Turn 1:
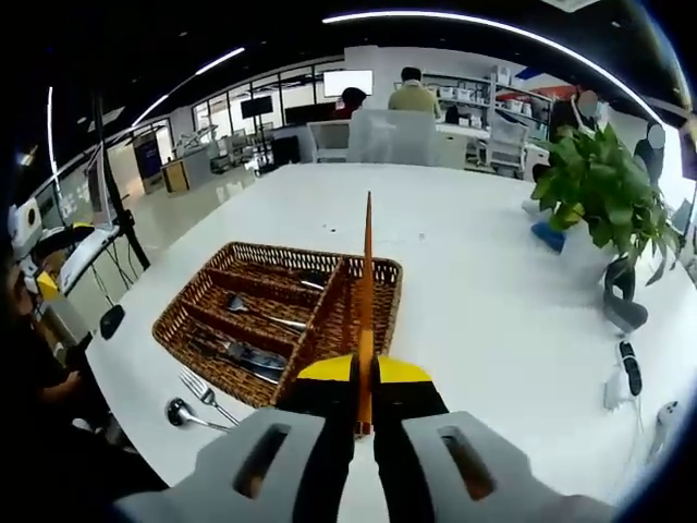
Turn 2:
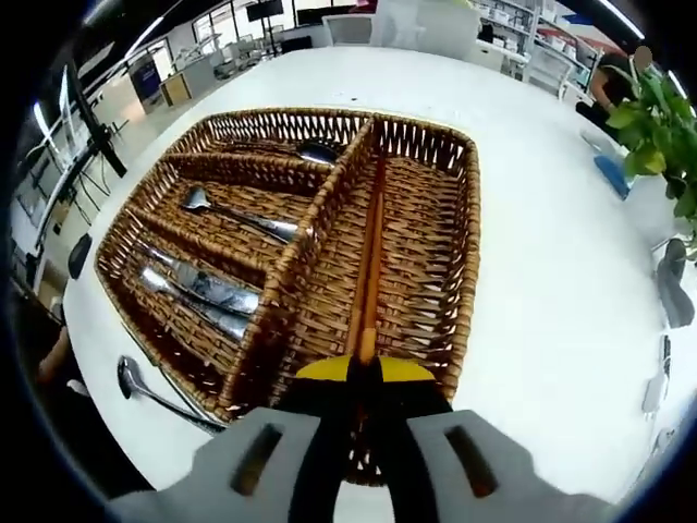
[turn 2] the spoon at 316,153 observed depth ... 212mm
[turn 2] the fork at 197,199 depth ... 191mm
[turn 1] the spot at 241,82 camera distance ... 4008mm
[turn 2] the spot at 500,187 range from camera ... 218mm
